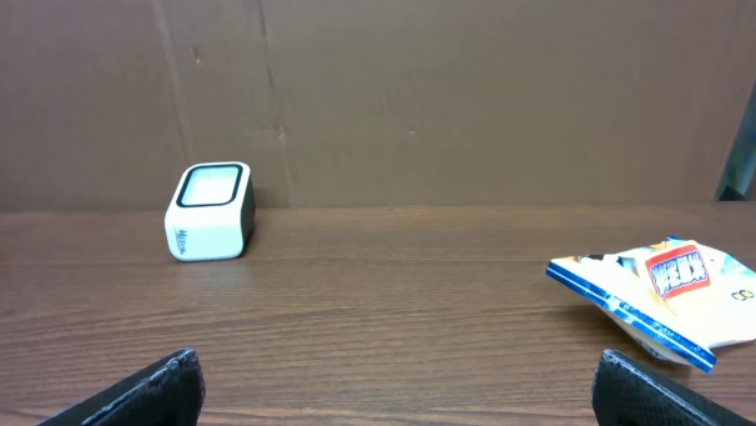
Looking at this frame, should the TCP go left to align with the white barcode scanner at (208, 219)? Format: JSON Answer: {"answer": true}
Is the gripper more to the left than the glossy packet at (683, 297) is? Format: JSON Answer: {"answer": true}
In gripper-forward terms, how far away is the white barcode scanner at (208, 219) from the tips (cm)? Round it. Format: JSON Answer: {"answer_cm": 37}
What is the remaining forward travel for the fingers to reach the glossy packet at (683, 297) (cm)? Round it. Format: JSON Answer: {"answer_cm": 23}
